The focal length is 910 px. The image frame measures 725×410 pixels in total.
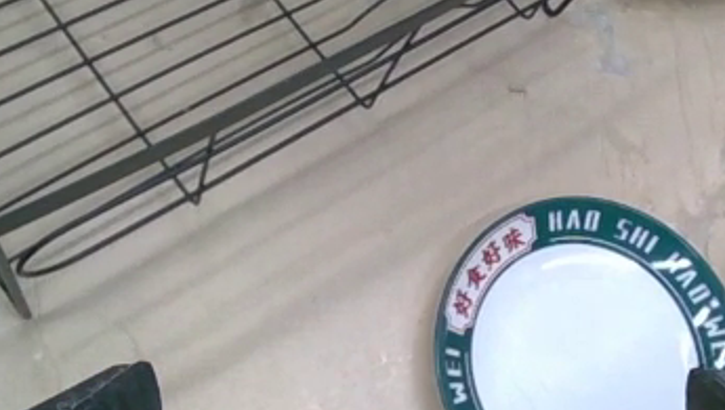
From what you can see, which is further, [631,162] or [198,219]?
[631,162]

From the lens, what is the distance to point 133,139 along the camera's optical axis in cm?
53.3

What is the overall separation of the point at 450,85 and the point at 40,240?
26.2 cm

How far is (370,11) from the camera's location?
59.4 centimetres

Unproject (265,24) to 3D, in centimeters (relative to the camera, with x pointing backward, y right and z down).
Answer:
(-57.7, -5.8, -11.2)

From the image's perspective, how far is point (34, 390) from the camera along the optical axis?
0.477 metres

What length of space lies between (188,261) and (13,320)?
0.303 feet

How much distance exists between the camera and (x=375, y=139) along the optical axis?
0.564 metres

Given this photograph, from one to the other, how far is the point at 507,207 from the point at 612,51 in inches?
5.88

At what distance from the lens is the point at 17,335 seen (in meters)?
0.485

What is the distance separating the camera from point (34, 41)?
54.5 centimetres

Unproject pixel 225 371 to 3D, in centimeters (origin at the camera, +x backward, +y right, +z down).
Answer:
(-49.8, -7.2, 9.0)

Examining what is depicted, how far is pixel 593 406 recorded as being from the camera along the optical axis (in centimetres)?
52.1

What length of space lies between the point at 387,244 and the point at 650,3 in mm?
279

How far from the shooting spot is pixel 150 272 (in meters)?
0.510

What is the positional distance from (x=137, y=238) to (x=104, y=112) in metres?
0.078

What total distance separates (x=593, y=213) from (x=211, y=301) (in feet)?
0.770

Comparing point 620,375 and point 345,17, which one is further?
point 345,17

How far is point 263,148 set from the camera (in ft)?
1.800

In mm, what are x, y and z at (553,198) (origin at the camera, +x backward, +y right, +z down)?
(-574, 124, -4)
